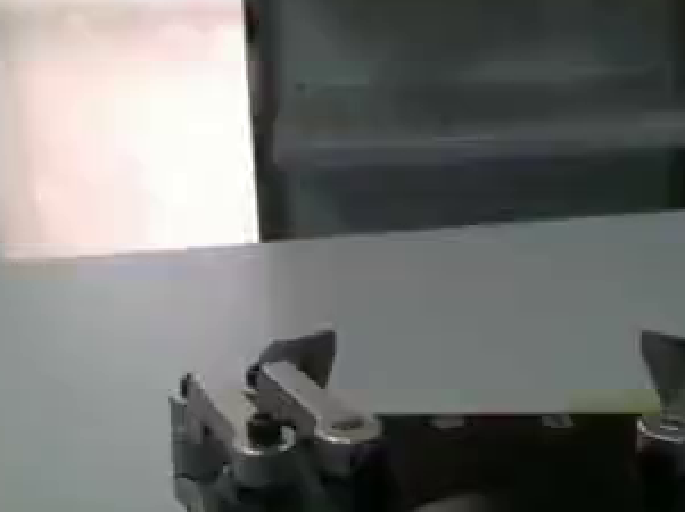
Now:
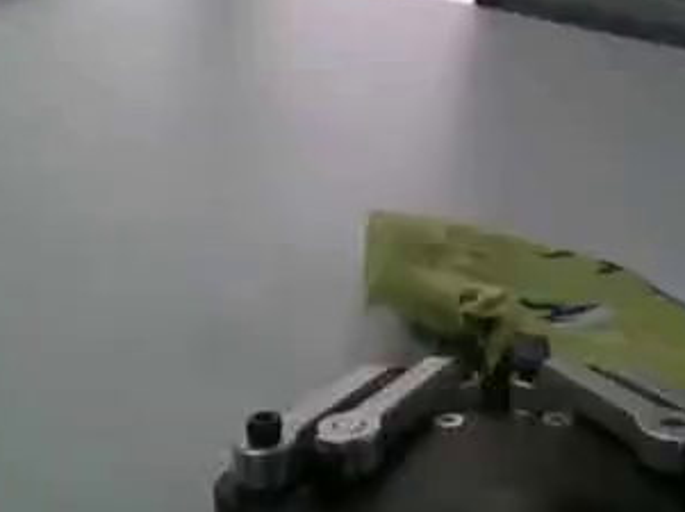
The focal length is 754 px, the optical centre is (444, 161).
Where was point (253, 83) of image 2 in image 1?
[64, 445]
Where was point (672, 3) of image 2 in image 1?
[440, 142]
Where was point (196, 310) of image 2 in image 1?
out of view
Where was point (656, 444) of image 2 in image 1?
on the gripper
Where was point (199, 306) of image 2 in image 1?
out of view
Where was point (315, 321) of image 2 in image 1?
out of view
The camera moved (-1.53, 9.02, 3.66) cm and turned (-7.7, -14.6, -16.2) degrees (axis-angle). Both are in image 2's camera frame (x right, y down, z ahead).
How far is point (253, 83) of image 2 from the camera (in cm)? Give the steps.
Same point in image 1: (64, 445)
Lens distortion: small
Without the rotation = (64, 445) rotated by (7.7, 14.6, 16.2) degrees = (246, 238)
Disparity in y = 238 − 83 = 155 px
Pixels from centre = 238 − 161 = 77 px
Depth = (focal length × move down − pixels from centre × move ahead) / disparity = (754 × 9.02 − 77 × 3.66) / 155 = (6801.08 − 281.82) / 155 = 6519.26 / 155 = 42.1 cm
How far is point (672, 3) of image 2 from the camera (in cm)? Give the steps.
Same point in image 1: (440, 142)
Lens distortion: small
Without the rotation = (440, 142) rotated by (7.7, 14.6, 16.2) degrees = (656, 66)
Disparity in y = 66 − 3 = 63 px
Pixels from centre = 66 − 161 = -95 px
Depth = (focal length × move down − pixels from centre × move ahead) / disparity = (754 × 9.02 − (-95) × 3.66) / 63 = (6801.08 − (-347.7)) / 63 = 7148.78 / 63 = 113.5 cm
